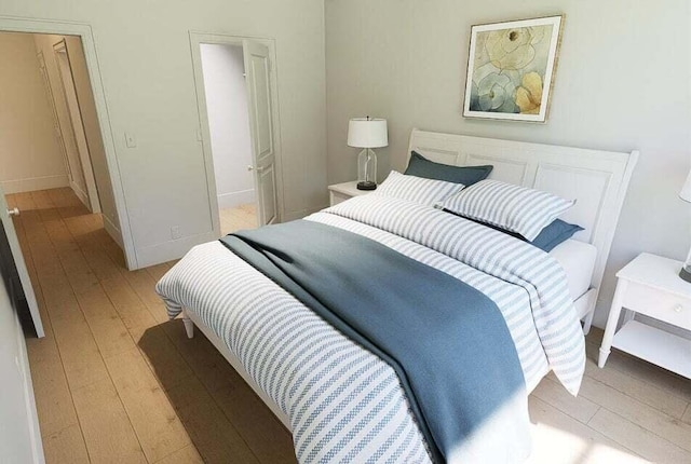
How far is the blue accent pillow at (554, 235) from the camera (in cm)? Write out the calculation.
Edges: (531, 243), (584, 229)
Physical span ≈ 31.1 cm
Apparent span = sqrt((584 - 531)^2 + (243 - 229)^2) = 55 px
Focal length ≈ 390 px
Distance from the camera = focal length * physical span / apparent span = 390 * 31.1 / 55 = 220.5 cm
